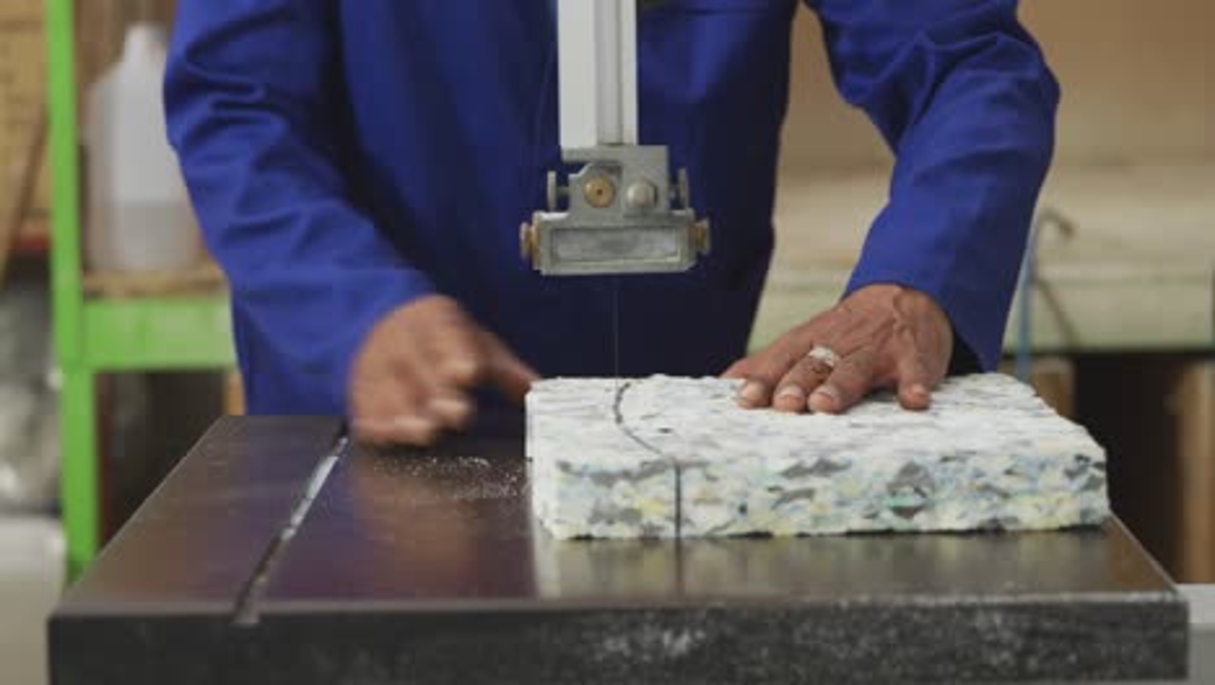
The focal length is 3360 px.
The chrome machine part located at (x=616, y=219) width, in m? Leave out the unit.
0.11
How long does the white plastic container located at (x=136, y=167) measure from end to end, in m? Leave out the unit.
0.30
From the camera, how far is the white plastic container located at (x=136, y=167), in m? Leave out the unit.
4.11
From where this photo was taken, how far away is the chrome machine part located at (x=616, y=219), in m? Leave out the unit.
2.22
